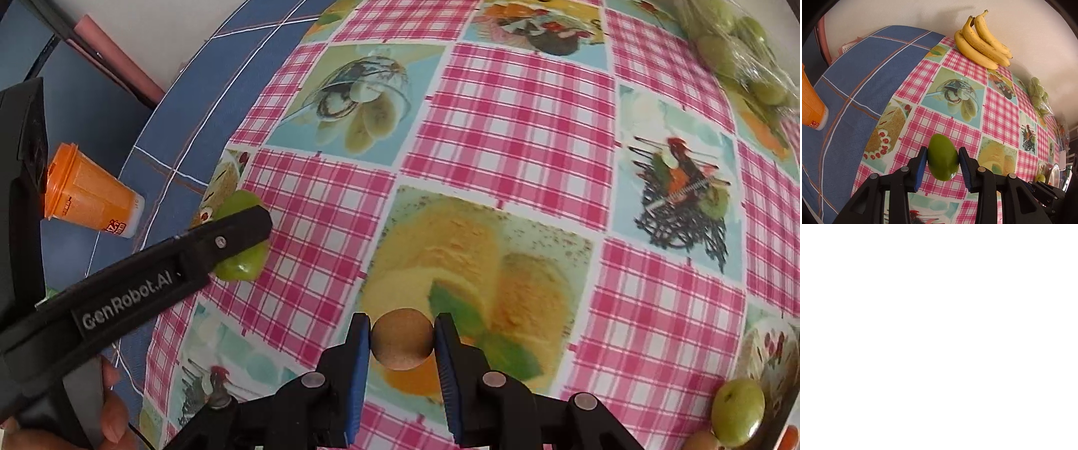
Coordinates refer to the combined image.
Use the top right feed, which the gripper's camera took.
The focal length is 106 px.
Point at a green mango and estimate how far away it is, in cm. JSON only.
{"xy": [943, 157], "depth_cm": 10.7}
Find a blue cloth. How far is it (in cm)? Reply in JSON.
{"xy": [862, 77], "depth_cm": 16.7}
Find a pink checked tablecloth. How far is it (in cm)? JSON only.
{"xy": [957, 120], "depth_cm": 18.6}
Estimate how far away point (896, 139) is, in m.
0.15
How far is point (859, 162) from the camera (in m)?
0.12
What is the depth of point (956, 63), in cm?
25.2
